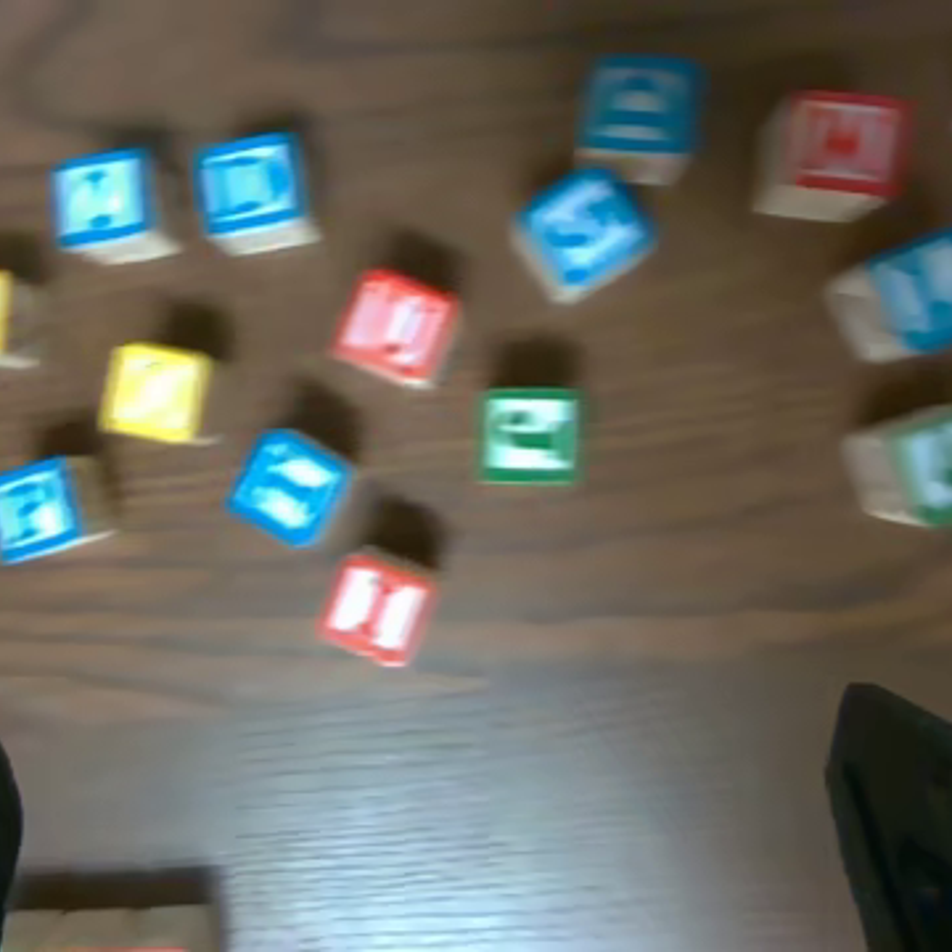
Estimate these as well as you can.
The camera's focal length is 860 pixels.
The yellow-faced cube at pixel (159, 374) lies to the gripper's left.
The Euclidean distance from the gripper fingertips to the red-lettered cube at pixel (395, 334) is 199 millimeters.
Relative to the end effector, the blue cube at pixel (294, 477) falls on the left.
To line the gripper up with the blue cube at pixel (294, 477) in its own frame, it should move 35 millimeters to the left and 48 millimeters down.
